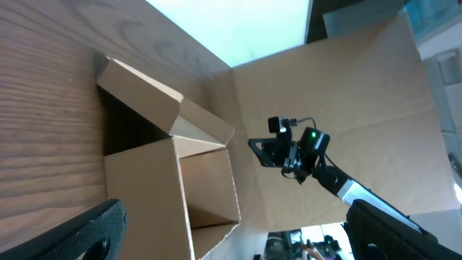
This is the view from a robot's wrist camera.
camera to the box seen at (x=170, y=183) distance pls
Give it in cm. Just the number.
26.4
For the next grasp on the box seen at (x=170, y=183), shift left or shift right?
left
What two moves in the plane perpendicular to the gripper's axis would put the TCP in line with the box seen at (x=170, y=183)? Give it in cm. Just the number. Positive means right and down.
-6.9, 9.7
